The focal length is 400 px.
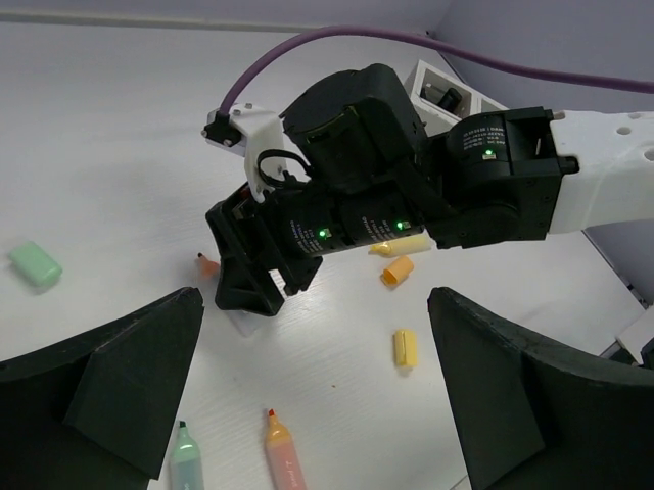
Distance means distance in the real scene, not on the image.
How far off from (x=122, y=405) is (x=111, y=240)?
13.43 inches

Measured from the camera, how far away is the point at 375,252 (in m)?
0.509

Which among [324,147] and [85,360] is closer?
[85,360]

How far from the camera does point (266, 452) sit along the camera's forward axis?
346 mm

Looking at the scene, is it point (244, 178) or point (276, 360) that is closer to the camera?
point (276, 360)

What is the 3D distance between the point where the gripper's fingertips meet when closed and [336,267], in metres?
0.325

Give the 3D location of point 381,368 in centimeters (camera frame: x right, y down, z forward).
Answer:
(5.6, 12.6, 43.0)

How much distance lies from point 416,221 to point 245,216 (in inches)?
4.81

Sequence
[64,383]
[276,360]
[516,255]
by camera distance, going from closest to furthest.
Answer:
[64,383], [276,360], [516,255]

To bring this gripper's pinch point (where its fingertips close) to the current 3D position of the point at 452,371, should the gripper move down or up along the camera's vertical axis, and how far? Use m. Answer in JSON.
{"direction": "down", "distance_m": 0.021}

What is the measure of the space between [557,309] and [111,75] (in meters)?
0.687

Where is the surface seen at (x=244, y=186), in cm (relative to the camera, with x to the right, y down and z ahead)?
(-6.7, -5.0, 31.3)

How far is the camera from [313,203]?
0.292 m

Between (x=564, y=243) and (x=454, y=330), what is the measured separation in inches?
26.31

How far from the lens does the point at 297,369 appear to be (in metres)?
0.395

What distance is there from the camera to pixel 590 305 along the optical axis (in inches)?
24.38

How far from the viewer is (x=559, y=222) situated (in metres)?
0.245

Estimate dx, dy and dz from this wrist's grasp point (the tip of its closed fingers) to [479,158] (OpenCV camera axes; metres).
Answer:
(0.095, -0.071, 0.088)

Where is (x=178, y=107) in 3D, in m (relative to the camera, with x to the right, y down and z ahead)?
(-0.194, -0.183, 0.508)

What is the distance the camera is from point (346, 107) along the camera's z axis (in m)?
0.217

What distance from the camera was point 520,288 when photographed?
580mm

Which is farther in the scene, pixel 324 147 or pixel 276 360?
pixel 276 360

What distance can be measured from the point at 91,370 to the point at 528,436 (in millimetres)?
88

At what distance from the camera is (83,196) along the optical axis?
40.0 cm

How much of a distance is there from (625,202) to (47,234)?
1.496 feet

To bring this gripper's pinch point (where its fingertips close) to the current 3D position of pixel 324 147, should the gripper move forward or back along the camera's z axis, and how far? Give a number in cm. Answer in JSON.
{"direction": "forward", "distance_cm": 8.3}

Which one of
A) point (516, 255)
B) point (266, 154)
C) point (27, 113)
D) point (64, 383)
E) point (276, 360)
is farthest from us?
point (516, 255)
